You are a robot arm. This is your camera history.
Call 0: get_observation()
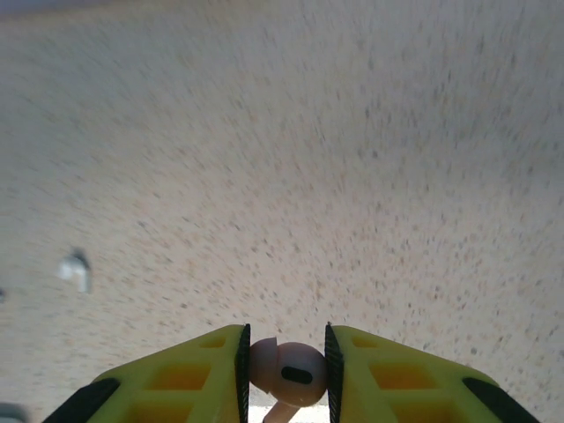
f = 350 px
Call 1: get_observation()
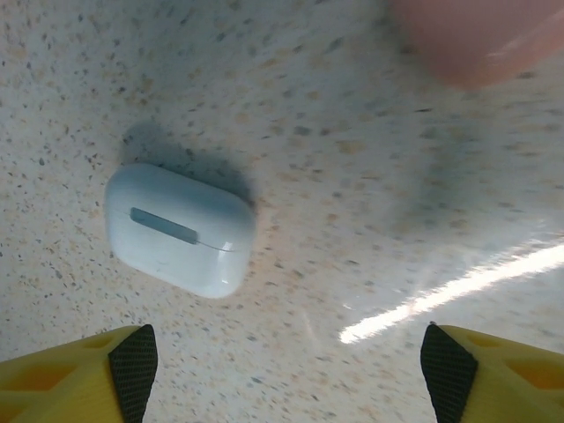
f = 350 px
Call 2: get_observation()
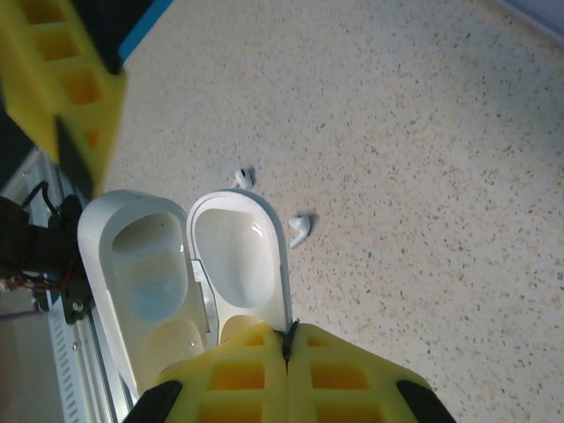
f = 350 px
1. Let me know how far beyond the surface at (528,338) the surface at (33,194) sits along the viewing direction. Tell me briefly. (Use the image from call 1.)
4 cm, approximately.
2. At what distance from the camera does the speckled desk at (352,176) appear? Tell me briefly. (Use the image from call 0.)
Somewhere near 25 cm.
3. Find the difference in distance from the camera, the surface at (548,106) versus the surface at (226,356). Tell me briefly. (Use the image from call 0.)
By about 15 cm.
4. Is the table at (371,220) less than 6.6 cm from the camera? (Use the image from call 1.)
no
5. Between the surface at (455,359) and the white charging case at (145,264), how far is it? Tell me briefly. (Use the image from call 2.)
22 cm
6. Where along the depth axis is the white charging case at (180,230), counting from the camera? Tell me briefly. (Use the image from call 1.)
12 cm or so.
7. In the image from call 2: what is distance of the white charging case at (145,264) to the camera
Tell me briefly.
10 cm from the camera.
